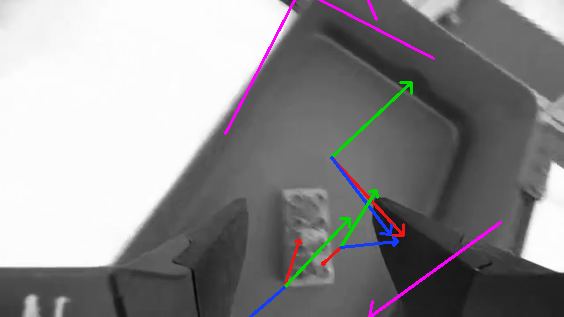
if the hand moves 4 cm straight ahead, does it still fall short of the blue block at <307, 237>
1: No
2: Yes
2
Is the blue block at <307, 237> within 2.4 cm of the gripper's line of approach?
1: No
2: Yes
1
